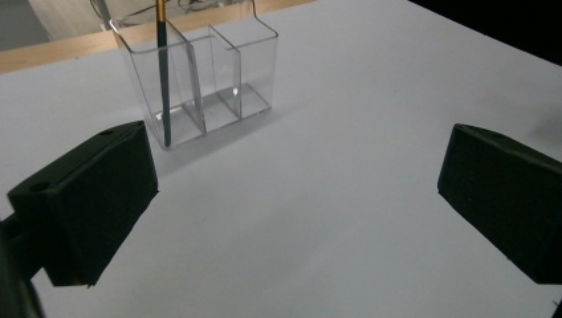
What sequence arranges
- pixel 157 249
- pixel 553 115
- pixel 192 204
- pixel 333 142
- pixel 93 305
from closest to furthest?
pixel 93 305 < pixel 157 249 < pixel 192 204 < pixel 333 142 < pixel 553 115

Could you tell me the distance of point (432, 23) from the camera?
528mm

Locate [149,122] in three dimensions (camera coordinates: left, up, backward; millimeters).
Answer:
(124, 34, -269)

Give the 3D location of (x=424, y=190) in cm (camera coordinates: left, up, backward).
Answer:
(-13.4, -2.9, -26.8)

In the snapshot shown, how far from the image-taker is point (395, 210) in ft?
0.82

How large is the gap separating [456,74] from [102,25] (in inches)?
71.14

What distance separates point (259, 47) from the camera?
255 mm

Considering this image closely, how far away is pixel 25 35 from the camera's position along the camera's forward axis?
1.33 metres

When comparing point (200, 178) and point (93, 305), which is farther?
point (200, 178)

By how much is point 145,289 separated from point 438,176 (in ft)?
0.88

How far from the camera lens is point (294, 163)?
0.904 feet

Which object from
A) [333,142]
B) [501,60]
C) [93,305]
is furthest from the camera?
[501,60]

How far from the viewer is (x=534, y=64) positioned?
45.1 cm

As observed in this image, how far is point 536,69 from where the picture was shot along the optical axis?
1.445 feet

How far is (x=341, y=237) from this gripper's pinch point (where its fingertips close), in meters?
0.14

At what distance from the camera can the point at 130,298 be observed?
186mm

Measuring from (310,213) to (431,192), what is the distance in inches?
4.66

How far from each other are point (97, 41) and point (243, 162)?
1.112 ft

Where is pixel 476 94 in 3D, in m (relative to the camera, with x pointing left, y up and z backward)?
(-0.261, 0.086, -0.381)

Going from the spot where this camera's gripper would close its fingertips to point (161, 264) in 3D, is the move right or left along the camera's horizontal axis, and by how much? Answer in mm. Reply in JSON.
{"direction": "left", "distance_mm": 90}

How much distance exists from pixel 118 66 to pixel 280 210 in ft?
0.93

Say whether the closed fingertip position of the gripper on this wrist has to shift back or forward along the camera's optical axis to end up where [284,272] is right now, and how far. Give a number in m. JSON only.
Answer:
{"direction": "forward", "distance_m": 0.099}

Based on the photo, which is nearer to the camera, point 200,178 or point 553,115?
point 200,178

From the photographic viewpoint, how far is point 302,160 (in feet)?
0.92

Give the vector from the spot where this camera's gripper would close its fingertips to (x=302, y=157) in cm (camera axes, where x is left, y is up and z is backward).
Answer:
(-1.7, -0.3, -17.5)

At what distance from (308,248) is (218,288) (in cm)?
7.1
